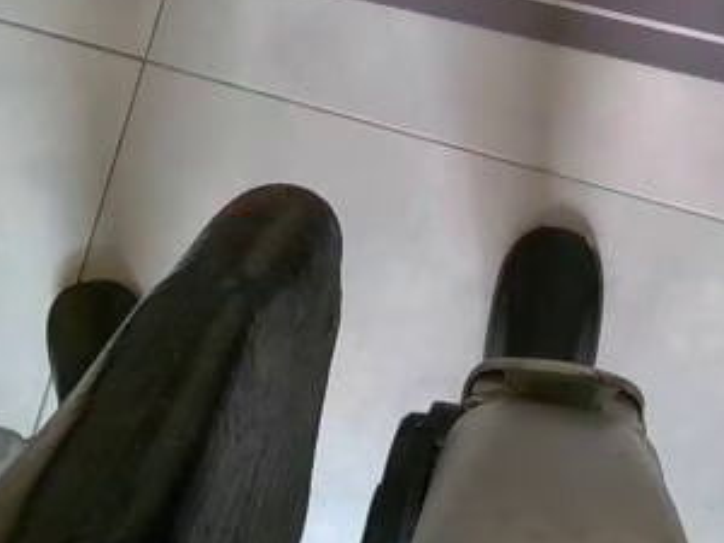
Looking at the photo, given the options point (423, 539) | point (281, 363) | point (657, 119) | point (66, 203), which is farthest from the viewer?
point (66, 203)

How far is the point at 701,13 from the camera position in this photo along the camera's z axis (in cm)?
59.5

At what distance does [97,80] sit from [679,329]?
1.403 ft

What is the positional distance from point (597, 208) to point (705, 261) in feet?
0.259

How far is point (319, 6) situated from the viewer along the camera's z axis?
25.77 inches

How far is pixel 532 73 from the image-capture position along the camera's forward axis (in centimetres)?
62.7

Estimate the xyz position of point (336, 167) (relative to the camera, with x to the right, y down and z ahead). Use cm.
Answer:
(-1.6, -7.1, 66.2)

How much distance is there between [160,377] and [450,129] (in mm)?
585

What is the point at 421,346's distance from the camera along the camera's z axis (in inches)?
25.91

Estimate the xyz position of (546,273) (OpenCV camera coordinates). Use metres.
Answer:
(0.117, 0.001, 0.615)

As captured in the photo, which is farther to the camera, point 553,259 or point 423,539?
point 553,259

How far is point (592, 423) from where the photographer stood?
289 millimetres

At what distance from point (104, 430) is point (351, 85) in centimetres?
60.3

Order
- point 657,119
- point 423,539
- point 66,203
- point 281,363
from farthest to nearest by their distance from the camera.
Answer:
point 66,203 > point 657,119 > point 423,539 > point 281,363

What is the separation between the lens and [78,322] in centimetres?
67.5

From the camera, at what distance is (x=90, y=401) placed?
0.071 m

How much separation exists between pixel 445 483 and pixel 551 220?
1.322 ft

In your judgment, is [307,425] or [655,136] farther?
[655,136]

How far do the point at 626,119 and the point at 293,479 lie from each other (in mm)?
567

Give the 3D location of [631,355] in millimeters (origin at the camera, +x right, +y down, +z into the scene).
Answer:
(176, 55, 628)

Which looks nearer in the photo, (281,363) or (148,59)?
(281,363)

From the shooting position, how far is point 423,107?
0.645 meters

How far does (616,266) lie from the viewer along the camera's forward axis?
0.626 metres
